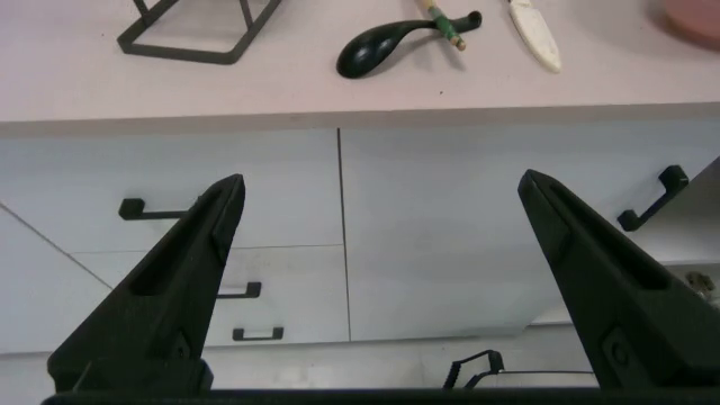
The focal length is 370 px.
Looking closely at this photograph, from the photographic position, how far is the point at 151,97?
290 mm

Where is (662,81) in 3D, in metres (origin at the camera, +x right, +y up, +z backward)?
(0.248, 0.103, -0.290)

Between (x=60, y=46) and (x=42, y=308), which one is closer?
(x=60, y=46)

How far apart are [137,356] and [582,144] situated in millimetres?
379

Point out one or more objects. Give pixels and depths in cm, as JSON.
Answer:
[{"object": "spoon", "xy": [371, 45], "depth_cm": 29.4}]

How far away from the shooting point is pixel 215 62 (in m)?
0.313

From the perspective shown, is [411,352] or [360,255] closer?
[360,255]

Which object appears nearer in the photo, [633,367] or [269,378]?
[633,367]

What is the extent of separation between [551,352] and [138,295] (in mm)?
1020

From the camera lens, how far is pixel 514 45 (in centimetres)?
32.8

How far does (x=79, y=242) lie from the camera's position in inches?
18.24

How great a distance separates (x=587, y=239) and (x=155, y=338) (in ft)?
0.332

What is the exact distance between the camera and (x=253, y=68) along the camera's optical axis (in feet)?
1.009

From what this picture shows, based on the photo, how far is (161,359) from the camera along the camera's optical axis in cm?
7.1

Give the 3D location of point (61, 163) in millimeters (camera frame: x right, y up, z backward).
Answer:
(-278, 42, -340)

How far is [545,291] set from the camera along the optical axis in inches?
24.59

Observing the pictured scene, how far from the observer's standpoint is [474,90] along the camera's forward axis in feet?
0.935

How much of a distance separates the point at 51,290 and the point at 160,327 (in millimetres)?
689
